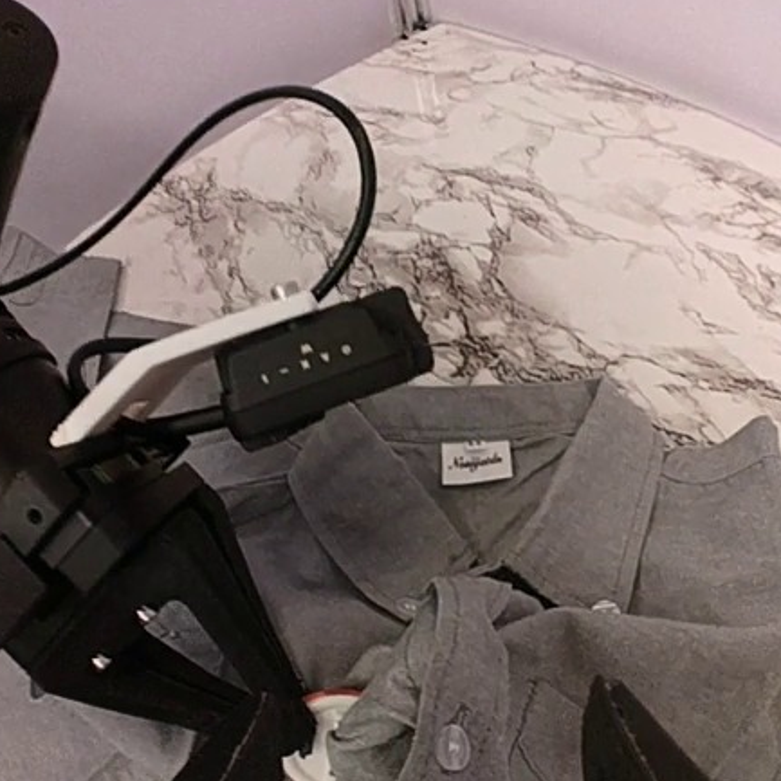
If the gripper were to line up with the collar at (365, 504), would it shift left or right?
Hmm, left.
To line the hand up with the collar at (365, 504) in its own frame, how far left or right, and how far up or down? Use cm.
Move the gripper 2.4 cm left and 6.8 cm down.
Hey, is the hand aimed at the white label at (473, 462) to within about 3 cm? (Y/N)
N
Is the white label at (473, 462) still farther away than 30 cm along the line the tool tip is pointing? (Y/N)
N
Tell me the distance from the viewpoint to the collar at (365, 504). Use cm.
Around 27.0 cm.
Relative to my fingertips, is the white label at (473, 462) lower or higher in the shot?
In the shot, the white label at (473, 462) appears higher than the fingertips.
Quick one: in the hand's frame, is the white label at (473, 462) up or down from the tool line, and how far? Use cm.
Move the gripper 6.1 cm down.
